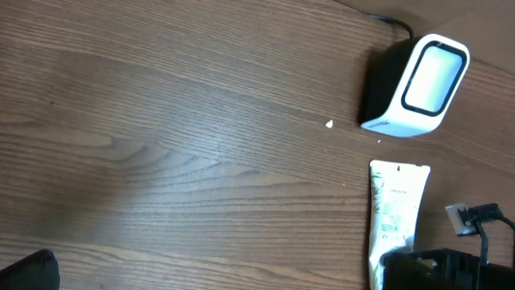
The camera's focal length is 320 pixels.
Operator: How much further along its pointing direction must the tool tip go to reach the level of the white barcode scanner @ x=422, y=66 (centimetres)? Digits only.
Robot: 32.0
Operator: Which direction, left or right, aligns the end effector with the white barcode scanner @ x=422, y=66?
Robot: right
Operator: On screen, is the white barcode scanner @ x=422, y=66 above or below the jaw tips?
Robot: above
